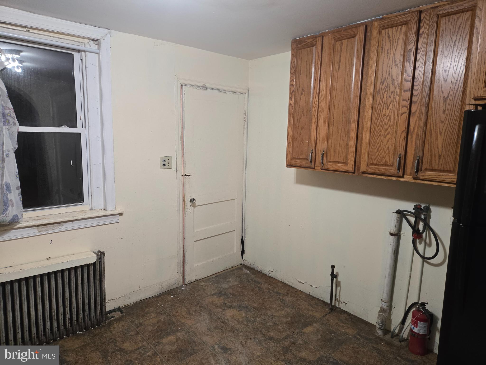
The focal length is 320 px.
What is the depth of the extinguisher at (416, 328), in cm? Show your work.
Edges: (416, 301), (417, 355)
True span ≈ 39.7 cm
Span in pixels = √((417 − 416)² + (355 − 301)²) = 54 px
Distance from the camera = focal length × true span / span in pixels = 320 × 39.7 / 54 = 235.3 cm
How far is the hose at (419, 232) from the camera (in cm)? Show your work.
Edges: (406, 210), (432, 259)
True span ≈ 40.5 cm
Span in pixels = √((432 − 406)² + (259 − 210)²) = 55 px
Distance from the camera = focal length × true span / span in pixels = 320 × 40.5 / 55 = 235.6 cm
